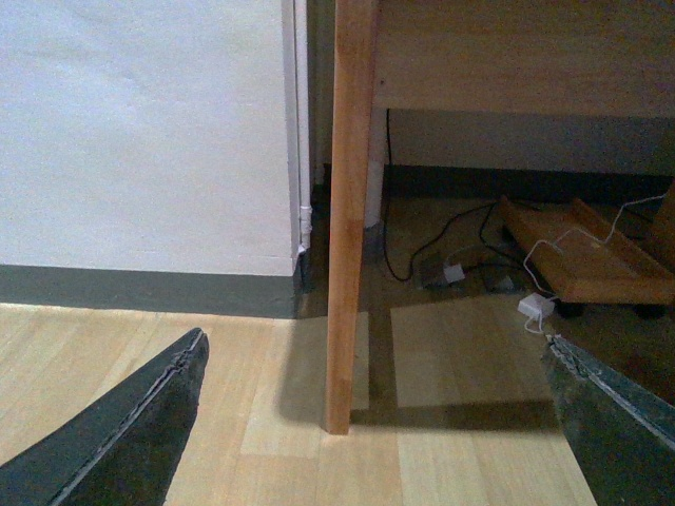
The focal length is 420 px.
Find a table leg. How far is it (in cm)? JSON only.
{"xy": [352, 210], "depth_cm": 45.7}
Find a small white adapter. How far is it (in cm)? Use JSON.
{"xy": [536, 306], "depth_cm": 98.6}
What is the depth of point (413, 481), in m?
0.614
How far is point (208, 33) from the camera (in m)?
0.616
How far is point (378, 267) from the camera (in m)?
1.122
